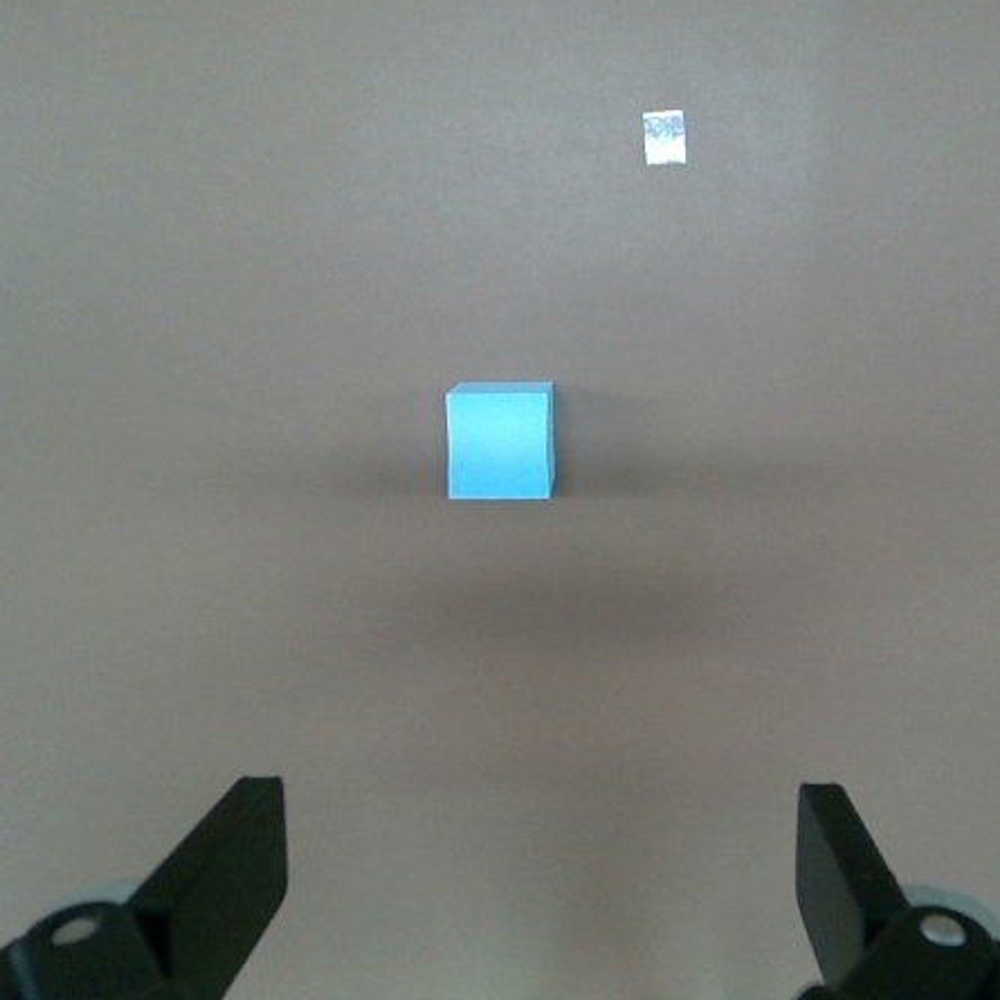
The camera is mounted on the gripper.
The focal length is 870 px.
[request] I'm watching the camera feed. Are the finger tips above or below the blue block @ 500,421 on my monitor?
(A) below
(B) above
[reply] (A) below
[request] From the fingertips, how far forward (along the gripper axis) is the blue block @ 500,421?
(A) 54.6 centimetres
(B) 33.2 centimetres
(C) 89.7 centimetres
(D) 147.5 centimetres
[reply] (B) 33.2 centimetres
